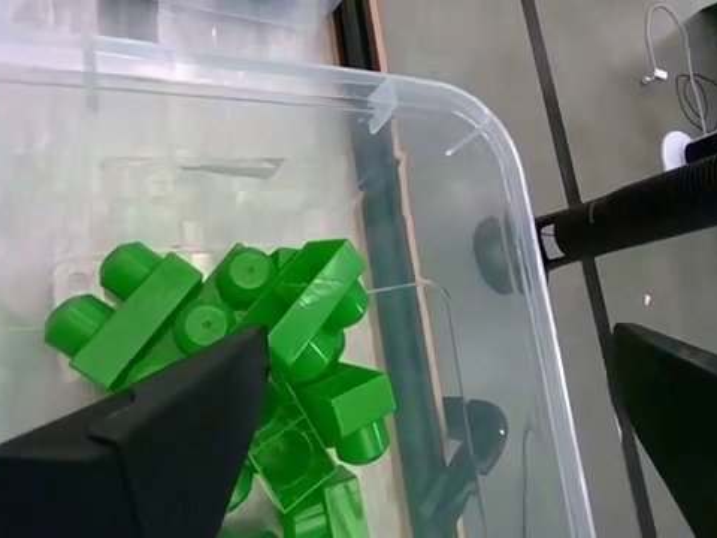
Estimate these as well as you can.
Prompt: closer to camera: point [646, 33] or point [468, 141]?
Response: point [468, 141]

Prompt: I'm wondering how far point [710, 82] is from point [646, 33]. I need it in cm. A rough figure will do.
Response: ~48 centimeters

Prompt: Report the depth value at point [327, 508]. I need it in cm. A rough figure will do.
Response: ~23 centimeters

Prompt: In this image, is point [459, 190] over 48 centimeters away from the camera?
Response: no

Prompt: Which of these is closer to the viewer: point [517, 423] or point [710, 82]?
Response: point [517, 423]

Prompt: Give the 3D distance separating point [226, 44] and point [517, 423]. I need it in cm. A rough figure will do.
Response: ~27 centimeters

